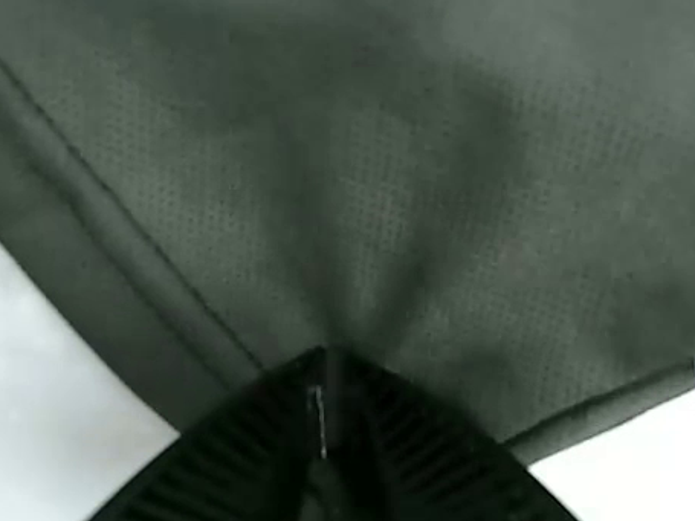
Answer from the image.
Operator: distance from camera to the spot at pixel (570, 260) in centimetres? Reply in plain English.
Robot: The estimated depth of the spot at pixel (570, 260) from the camera is 11.2 centimetres.
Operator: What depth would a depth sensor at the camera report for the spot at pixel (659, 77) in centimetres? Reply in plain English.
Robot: The depth of the spot at pixel (659, 77) is 10.5 centimetres.
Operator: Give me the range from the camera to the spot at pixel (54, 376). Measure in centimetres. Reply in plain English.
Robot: The photo places the spot at pixel (54, 376) at a depth of 13.3 centimetres.
